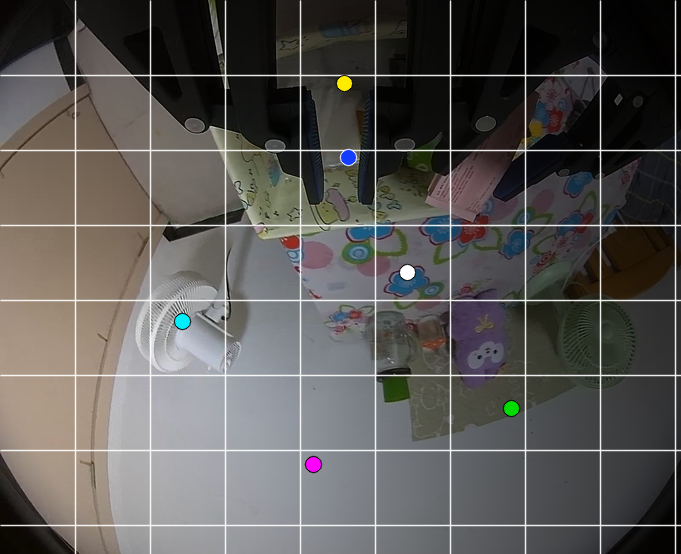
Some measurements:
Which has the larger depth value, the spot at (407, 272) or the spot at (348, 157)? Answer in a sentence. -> As for the spot at (407, 272) and the spot at (348, 157), the farther away is the spot at (407, 272).
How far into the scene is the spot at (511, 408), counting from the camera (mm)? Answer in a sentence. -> The picture puts the spot at (511, 408) at a depth of 471 mm.
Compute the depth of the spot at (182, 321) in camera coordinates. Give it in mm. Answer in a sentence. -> From the look of it, the spot at (182, 321) is 558 mm from the camera.
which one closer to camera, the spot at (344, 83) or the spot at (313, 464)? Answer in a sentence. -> Of the spot at (344, 83) and the spot at (313, 464), the shallower in depth is the spot at (344, 83).
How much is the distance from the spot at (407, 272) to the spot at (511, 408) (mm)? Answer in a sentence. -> Measured in 3D, the distance from the spot at (407, 272) to the spot at (511, 408) is 458 mm.
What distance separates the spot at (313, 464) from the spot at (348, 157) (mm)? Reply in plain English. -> Straight-line distance, the spot at (313, 464) to the spot at (348, 157): 644 mm.
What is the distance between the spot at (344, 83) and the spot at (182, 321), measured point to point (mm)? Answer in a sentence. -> The Euclidean distance from the spot at (344, 83) to the spot at (182, 321) measures 622 mm.
